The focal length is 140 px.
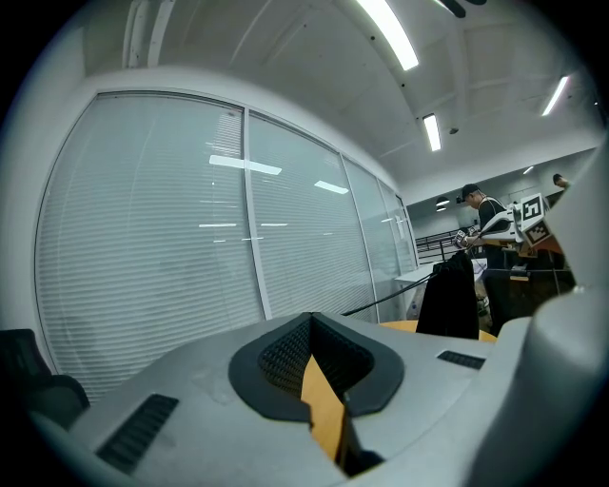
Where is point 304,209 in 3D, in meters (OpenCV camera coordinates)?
(-0.007, -0.219, 0.947)

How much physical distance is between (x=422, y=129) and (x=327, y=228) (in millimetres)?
3506

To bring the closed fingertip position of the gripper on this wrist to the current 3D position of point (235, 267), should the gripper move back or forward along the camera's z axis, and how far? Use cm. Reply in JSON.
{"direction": "forward", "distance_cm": 48.8}

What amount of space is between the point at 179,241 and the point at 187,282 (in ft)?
0.56

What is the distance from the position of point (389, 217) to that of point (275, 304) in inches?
91.34

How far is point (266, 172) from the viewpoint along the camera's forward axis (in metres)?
0.80

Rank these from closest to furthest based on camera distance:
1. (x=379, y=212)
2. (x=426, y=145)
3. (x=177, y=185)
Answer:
(x=177, y=185), (x=379, y=212), (x=426, y=145)

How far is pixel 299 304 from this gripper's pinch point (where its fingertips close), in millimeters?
722

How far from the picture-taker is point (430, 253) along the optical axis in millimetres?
3602

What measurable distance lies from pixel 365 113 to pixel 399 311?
131.68 inches

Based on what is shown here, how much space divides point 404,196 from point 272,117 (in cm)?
406.7

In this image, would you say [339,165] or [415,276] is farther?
[415,276]

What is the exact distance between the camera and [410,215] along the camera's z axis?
389.9 centimetres

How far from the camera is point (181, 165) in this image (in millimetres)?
494

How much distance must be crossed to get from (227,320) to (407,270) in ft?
9.68

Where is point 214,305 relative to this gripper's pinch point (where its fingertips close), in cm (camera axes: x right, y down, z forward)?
(-38.4, 20.8, 39.5)

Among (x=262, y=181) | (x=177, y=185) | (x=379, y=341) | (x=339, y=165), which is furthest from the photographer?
(x=339, y=165)

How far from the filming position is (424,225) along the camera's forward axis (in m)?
3.73

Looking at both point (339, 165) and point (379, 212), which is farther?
point (379, 212)

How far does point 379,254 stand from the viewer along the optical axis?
1588 mm

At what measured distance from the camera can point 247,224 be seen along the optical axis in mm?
672

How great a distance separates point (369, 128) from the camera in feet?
7.69

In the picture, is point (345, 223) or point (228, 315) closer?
point (228, 315)

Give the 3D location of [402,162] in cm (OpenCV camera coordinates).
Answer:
(267.8, -222.3, 323.3)

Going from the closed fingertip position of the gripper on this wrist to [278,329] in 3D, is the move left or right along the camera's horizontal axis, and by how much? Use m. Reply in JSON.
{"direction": "left", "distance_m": 0.025}

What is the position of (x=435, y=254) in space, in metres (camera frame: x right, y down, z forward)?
(3.904, 0.367, 3.480)

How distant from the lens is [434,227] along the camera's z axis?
3563 mm
